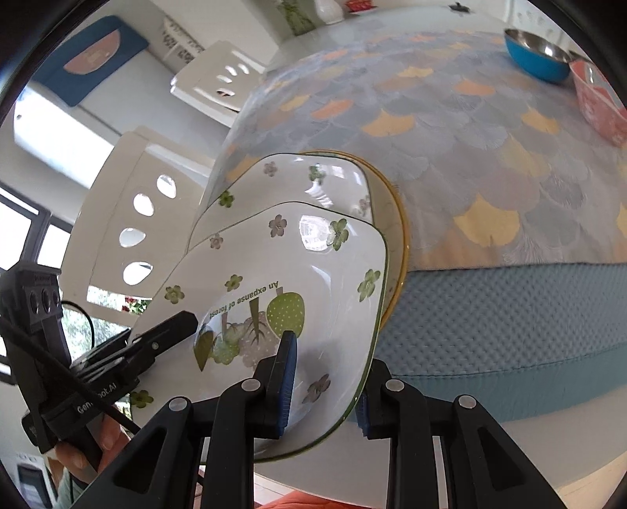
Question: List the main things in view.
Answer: Plates, black grippers, white chairs, patterned tablecloth, blue bowl, pink basket

Question: Is the spot at (398,219) less than 6.8 cm away from where the picture was taken?
Answer: no

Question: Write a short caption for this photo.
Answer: Gripper reaching for stacked plates on a table

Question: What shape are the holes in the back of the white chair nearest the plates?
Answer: Oval

Question: Depth to the point at (459,271), please.
Answer: 14.7 cm

Question: How far from the camera would you say the spot at (509,333) is?
Answer: 11.8 cm

Question: Find the distance between the spot at (470,129) and the spot at (398,219).
Answer: 15.2 cm

